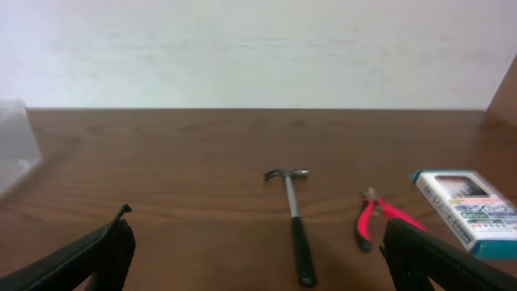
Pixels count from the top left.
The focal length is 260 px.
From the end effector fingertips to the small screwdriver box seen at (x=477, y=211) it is 33.8 centimetres.
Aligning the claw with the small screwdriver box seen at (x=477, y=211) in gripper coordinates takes 25.9 centimetres right and 12.8 centimetres down.
